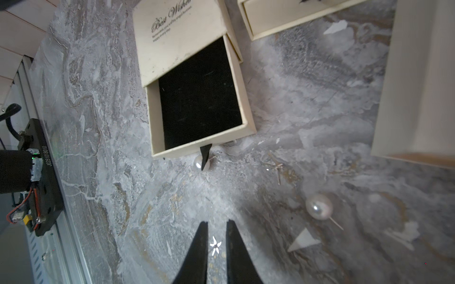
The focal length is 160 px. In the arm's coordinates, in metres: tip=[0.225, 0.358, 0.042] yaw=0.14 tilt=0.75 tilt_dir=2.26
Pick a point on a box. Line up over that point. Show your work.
Box: pixel (188, 50)
Going straight down, the gripper lands at: (236, 217)
Error right in the image ~ -0.022 m
Error up in the image ~ 0.111 m
Image right, in the arm's axes = (cos(yaw), sin(yaw)) = (cos(0.14), sin(0.14)) = (0.990, 0.140)
Image up, in the arm's axes = (-sin(yaw), cos(yaw)) = (-0.140, 0.990)
Move = error right * image right + error up * image up = -0.022 * (0.990, 0.140) + 0.111 * (-0.140, 0.990) = (-0.037, 0.107) m
Goal = tip + move = (0.225, 0.358) + (-0.037, 0.107) = (0.188, 0.465) m
Length of the move = sqrt((-0.037)**2 + 0.107**2) = 0.113 m
Lined up before moving (within 0.02 m)? 0.113 >= 0.02, so no
